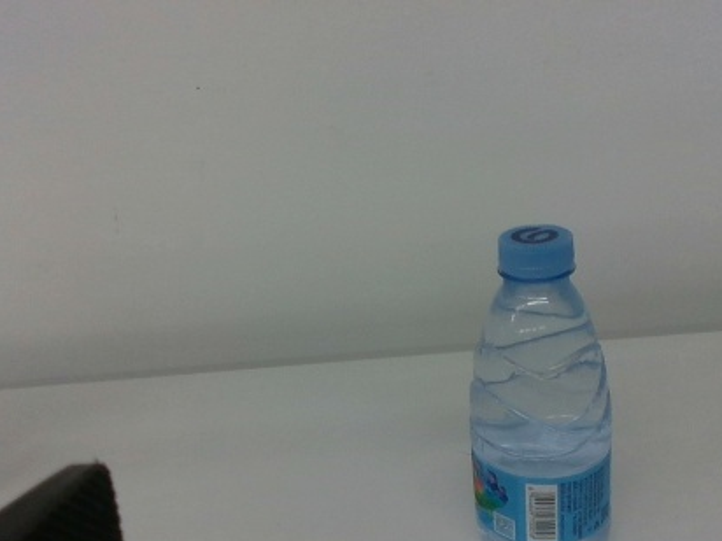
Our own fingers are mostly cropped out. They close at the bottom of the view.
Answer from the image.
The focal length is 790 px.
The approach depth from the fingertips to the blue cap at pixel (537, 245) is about 202 millimetres.
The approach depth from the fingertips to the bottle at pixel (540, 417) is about 198 millimetres.
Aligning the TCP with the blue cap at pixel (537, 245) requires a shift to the right.
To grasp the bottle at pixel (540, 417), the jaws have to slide right.
